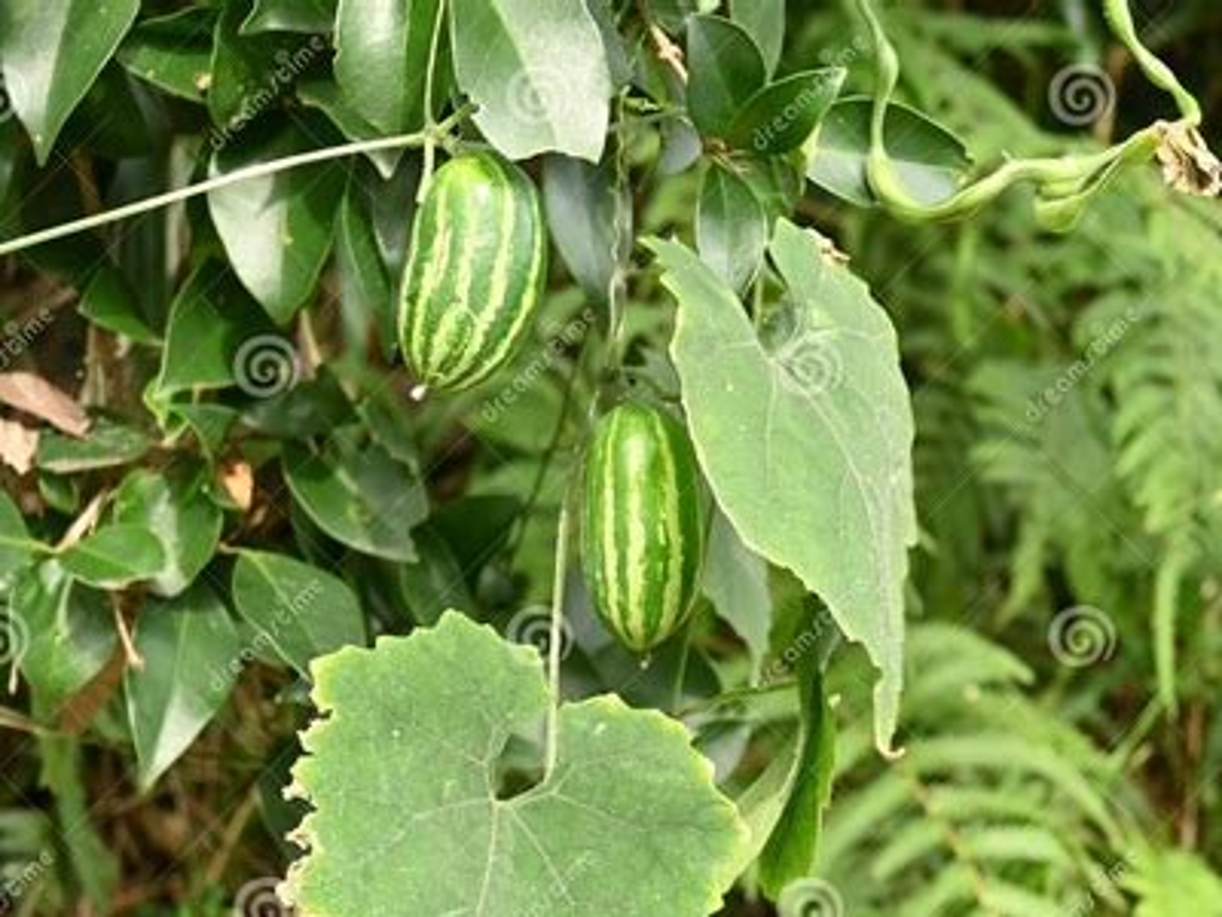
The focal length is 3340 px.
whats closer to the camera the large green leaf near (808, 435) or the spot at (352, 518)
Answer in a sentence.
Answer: Out of the large green leaf near (808, 435) and the spot at (352, 518), closest to the camera is the large green leaf near (808, 435).
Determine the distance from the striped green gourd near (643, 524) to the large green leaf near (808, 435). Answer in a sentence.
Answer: The estimated distance from the large green leaf near (808, 435) to the striped green gourd near (643, 524) is 2.1 inches.
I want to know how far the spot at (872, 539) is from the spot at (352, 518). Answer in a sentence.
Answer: Going straight from the spot at (872, 539) to the spot at (352, 518) covers 8.2 inches.
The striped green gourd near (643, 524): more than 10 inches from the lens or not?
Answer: yes
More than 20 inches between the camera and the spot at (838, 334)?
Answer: yes
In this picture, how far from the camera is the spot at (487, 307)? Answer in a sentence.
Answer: Relative to the camera, the spot at (487, 307) sits at a depth of 30.8 inches.
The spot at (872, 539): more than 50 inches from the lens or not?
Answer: no
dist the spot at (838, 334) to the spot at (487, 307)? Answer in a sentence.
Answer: Taking depth into account, the spot at (838, 334) and the spot at (487, 307) are 3.5 inches apart.
